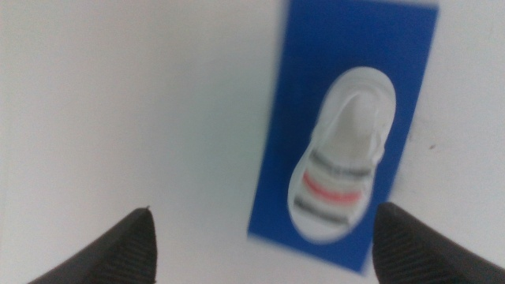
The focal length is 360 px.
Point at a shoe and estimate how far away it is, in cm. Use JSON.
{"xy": [323, 197], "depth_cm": 25.5}
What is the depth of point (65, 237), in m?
0.356
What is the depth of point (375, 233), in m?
0.117
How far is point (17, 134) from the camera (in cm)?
34.4
